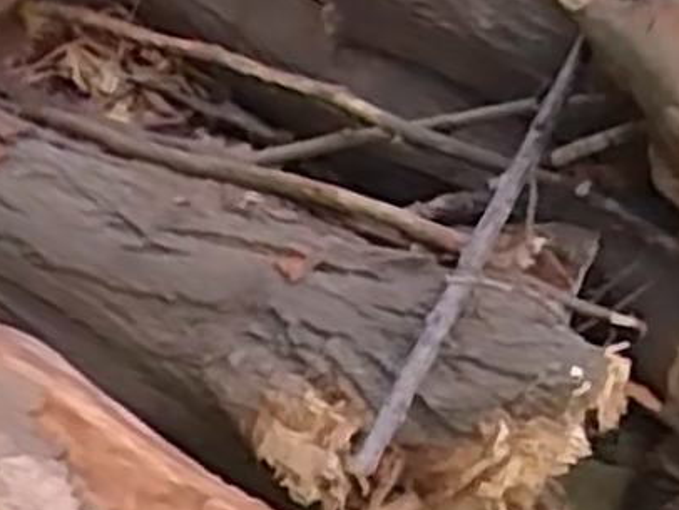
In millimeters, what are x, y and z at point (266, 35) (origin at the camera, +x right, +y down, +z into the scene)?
(-73, -220, 1216)

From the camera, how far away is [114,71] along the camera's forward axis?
1.30 meters

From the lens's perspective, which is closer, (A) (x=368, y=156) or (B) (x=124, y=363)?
(B) (x=124, y=363)

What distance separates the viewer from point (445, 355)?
0.77m

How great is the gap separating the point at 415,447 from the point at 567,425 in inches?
4.03

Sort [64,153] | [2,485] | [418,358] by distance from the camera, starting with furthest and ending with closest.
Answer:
[64,153] → [418,358] → [2,485]

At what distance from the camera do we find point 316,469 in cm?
80.6

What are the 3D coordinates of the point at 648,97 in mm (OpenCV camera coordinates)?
(207, -105, 802)

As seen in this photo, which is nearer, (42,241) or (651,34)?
(651,34)

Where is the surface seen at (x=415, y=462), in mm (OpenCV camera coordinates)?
(49, 134, 789)

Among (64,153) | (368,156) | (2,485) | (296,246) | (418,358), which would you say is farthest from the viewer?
(368,156)

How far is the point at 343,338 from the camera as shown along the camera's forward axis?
80.3 cm

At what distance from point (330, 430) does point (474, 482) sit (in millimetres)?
98

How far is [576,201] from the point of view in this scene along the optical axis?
92.0 centimetres

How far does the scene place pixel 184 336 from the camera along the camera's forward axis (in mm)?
854

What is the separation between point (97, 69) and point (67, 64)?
0.102 feet

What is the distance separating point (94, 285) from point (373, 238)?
20.4 centimetres

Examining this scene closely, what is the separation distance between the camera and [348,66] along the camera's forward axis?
46.59 inches

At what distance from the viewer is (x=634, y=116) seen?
3.097 feet

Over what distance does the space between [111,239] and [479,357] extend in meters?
0.29

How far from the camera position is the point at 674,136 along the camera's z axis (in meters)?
0.80

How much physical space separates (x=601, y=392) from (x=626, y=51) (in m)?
0.23

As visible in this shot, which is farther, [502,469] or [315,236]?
[315,236]
